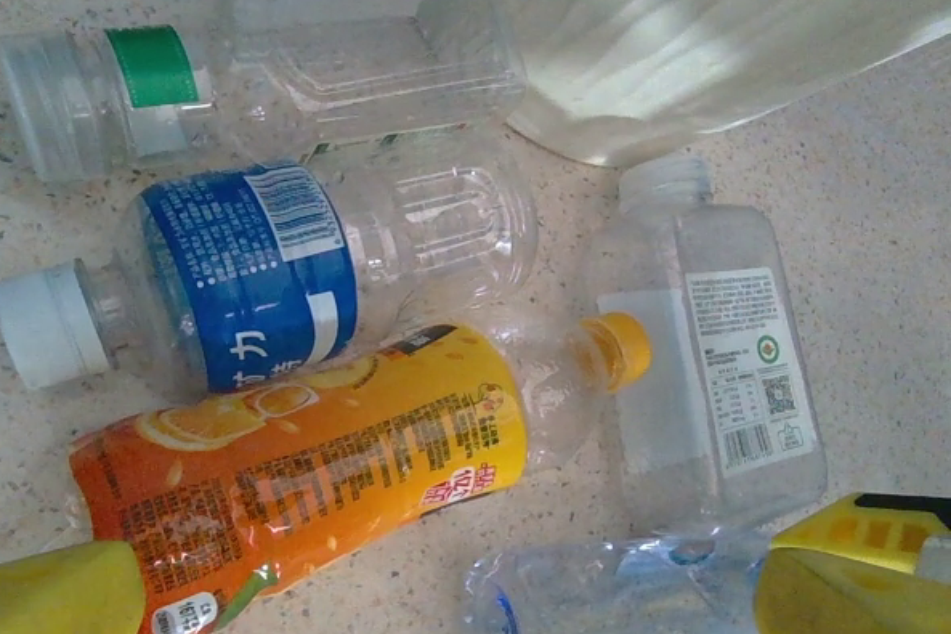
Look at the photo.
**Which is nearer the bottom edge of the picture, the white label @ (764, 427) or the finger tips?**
the finger tips

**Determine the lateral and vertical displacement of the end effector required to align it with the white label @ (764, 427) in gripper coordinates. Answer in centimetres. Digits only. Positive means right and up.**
[+13.5, -7.8]

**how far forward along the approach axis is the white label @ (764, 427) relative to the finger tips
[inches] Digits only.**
6.1

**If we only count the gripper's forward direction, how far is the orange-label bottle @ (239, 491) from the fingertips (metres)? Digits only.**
0.054

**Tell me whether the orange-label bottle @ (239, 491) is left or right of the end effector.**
left

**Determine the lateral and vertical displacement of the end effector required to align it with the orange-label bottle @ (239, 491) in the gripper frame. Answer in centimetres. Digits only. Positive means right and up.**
[-5.2, -3.0]

